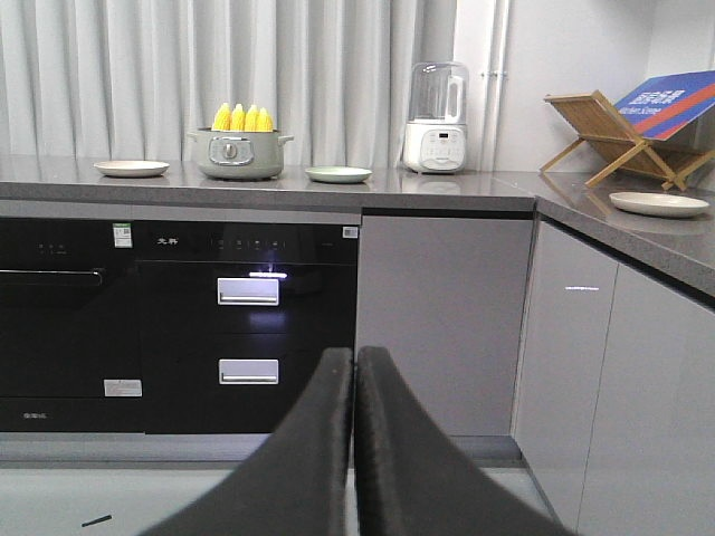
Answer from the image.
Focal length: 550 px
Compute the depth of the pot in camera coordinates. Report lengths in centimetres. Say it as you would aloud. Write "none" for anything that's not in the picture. one hundred forty-nine centimetres
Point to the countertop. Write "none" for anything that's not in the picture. (447, 193)
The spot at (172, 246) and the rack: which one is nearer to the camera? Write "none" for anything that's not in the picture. the spot at (172, 246)
